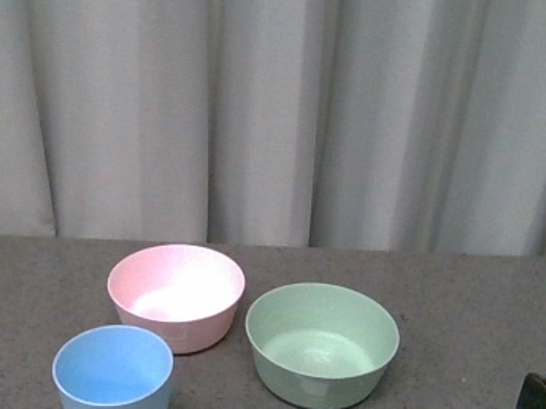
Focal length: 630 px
the point at (51, 145) depth value (millimeters): 655
the point at (91, 46) camera depth (millimeters): 597
est. distance the point at (91, 46) to the point at (249, 224) (millimeters): 254
the point at (48, 284) distance from lens (millimeters): 607
